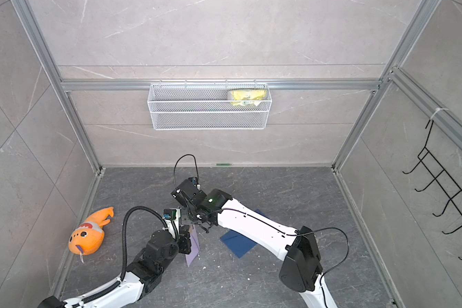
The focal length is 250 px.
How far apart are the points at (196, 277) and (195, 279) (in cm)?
0.8
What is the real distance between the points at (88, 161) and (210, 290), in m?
0.829
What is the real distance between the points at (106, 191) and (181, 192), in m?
0.600
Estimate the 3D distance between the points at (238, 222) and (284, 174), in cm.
70.8
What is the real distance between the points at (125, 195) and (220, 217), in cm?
65.3
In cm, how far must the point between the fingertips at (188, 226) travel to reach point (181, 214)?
9.0
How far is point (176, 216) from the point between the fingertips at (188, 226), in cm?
12.1
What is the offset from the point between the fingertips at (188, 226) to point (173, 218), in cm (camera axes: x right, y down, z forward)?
-3.7, -4.3, -12.2
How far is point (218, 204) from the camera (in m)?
0.621
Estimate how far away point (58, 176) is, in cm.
96.1
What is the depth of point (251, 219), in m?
0.580
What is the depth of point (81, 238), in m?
0.881
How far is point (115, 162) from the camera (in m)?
1.259
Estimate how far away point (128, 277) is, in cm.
59.6
